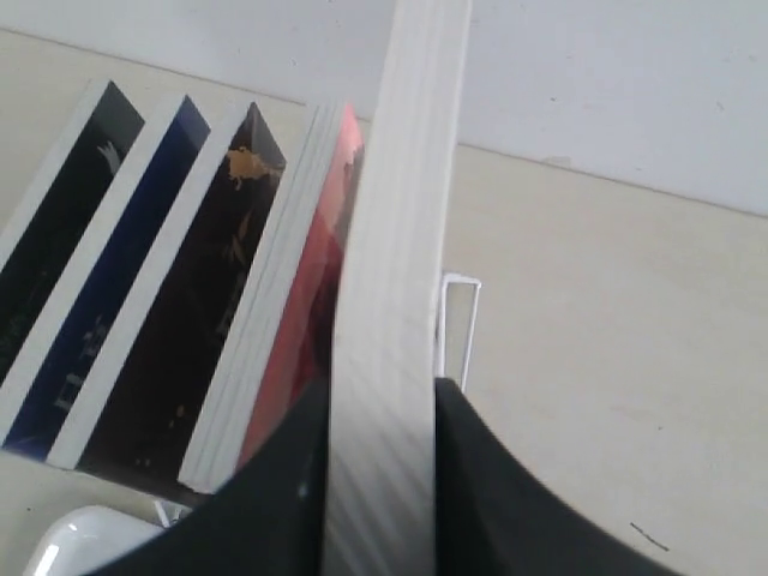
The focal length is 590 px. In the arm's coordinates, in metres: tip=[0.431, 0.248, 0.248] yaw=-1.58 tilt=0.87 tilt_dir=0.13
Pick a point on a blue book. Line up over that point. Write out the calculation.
Blue book: at (49, 371)
Spot straight below the gripper: (379, 420)
Gap right in the picture ≈ -0.110 m
Gap up in the picture ≈ 0.029 m
Picture right, in the arm's axes = (cos(yaw), sin(yaw)) = (cos(-1.58), sin(-1.58)) = (-0.009, -1.000)
Picture up, in the arm's axes = (-sin(yaw), cos(yaw)) = (1.000, -0.009)
Move = gap right * picture right + gap up * picture up = -0.110 * (-0.009, -1.000) + 0.029 * (1.000, -0.009) = (0.030, 0.110) m
Target = tip + move = (0.431, 0.248) + (0.030, 0.110) = (0.461, 0.358) m
Length of the move = sqrt(0.030^2 + 0.110^2) = 0.114 m
Lined up before moving (within 0.02 m)? 0.114 >= 0.02, so no
